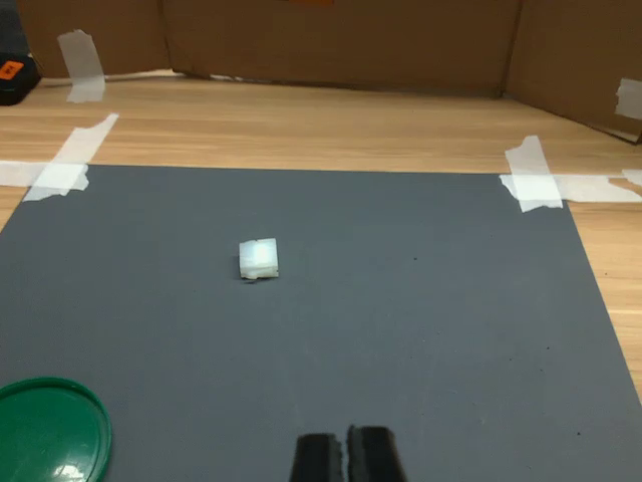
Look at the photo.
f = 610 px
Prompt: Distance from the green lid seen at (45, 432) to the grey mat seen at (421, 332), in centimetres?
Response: 20.9 centimeters

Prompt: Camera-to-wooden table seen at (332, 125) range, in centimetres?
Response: 53.1 centimeters

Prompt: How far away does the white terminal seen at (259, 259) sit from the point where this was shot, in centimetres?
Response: 39.1 centimeters

